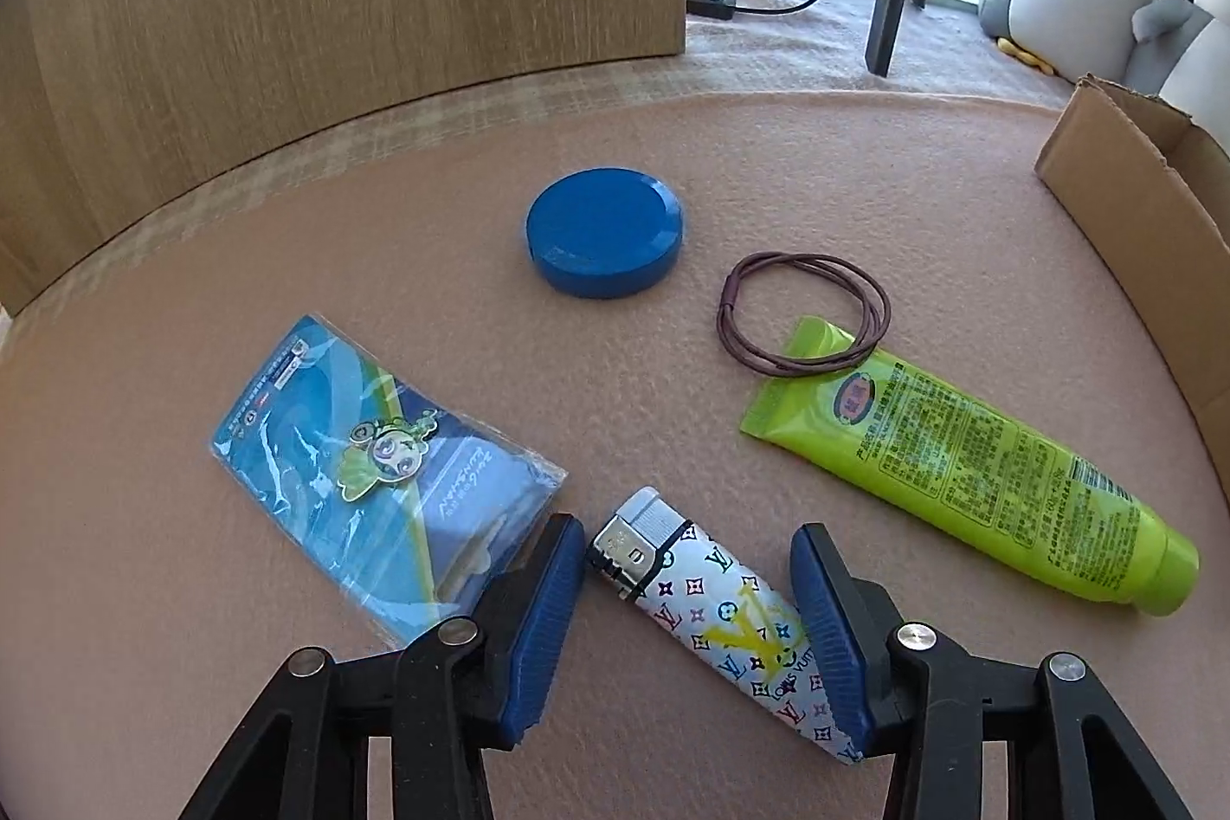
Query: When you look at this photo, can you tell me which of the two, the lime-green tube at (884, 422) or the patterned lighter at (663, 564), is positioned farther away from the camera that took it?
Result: lime-green tube
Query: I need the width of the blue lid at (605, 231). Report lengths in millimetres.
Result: 48
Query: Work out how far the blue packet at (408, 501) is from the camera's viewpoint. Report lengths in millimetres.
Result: 118
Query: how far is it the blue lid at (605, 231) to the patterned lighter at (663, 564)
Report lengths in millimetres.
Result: 99
